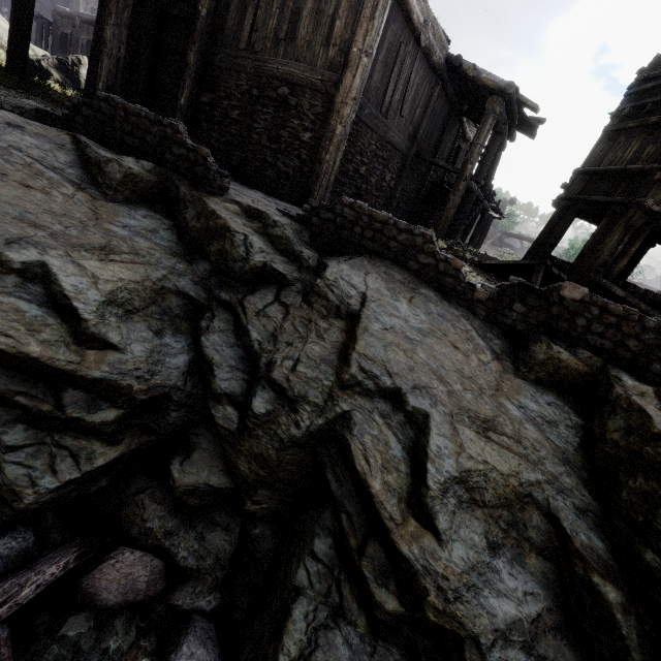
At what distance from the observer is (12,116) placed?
4941 millimetres

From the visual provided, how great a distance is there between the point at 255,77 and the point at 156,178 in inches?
188

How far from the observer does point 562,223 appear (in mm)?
11086

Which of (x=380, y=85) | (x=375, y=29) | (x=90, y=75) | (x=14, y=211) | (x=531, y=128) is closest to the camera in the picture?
(x=14, y=211)

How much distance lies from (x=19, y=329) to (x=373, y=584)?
15.7ft

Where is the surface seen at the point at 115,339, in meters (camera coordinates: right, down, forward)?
(-2.74, 0.11, 4.20)

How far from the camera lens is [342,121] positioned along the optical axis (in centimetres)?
746

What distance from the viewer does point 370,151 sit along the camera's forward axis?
941 cm

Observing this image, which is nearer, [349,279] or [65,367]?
[65,367]

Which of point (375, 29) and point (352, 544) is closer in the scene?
point (352, 544)

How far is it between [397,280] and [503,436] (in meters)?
2.77

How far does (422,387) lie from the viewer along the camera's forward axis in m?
4.23

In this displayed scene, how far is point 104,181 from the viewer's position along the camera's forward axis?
521 cm

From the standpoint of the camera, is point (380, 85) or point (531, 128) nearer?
point (380, 85)

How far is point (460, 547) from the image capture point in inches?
138

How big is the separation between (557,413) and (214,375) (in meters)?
4.88

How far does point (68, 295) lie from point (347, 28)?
7.77 m

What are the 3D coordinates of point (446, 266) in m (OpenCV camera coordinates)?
(1.90, -1.04, 5.41)

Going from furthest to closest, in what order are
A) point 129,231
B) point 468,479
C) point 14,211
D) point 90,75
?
point 90,75
point 129,231
point 14,211
point 468,479

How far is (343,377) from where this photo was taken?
433cm

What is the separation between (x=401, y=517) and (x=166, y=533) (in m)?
3.32

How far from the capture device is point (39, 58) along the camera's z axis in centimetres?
1289

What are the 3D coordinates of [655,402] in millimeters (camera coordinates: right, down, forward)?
(4020, 888, 4090)
